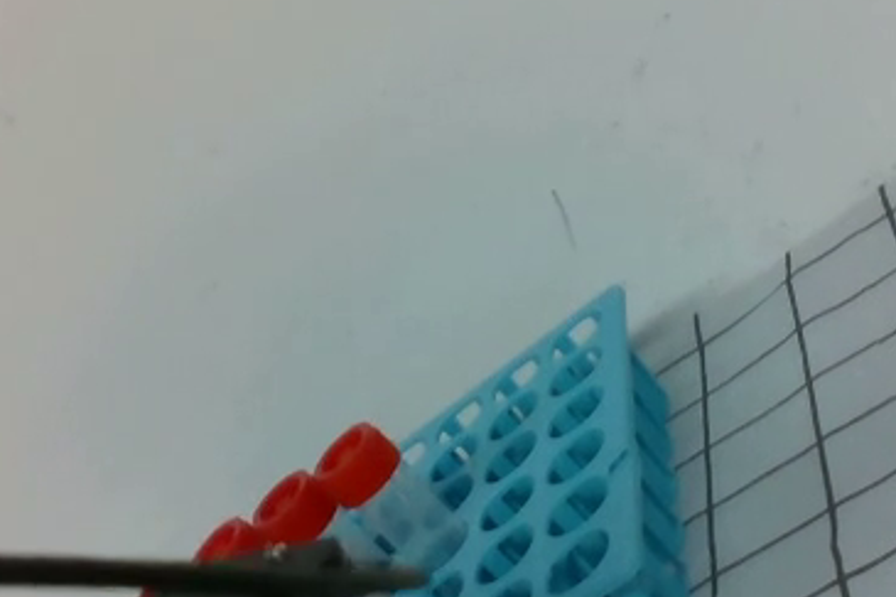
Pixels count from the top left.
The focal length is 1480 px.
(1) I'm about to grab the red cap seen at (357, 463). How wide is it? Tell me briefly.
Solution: 2.5 cm
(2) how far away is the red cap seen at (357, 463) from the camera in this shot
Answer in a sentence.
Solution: The red cap seen at (357, 463) sits about 48.4 cm away.
